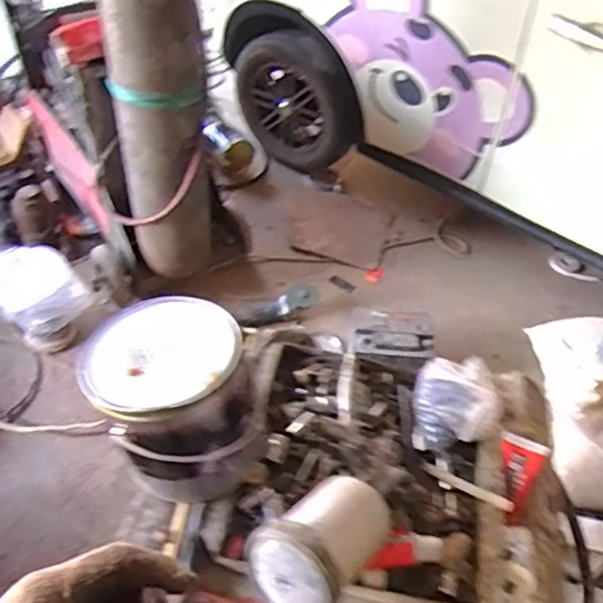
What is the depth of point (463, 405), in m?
0.78
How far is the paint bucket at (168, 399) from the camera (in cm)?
69.4
